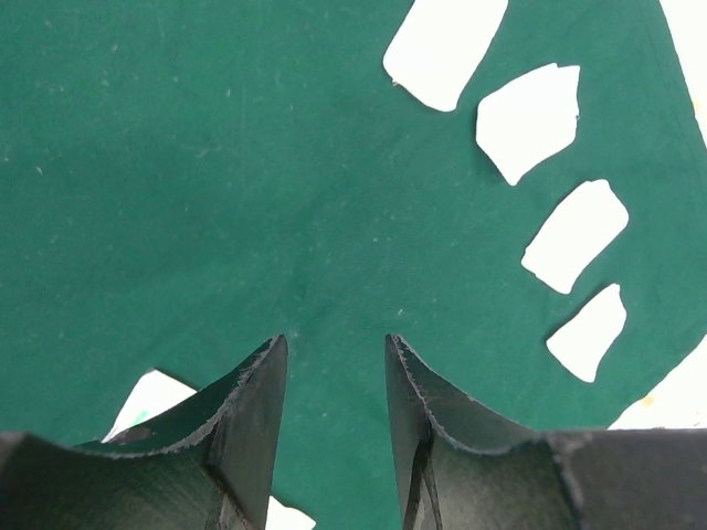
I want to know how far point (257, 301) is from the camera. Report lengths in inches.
approx. 9.3 inches

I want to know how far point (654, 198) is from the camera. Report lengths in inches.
approx. 11.8 inches

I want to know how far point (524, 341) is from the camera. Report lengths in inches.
approx. 11.8 inches

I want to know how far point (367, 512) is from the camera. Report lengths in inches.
approx. 11.7 inches

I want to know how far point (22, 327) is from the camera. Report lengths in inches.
approx. 8.1 inches

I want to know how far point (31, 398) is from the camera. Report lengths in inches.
approx. 8.4 inches

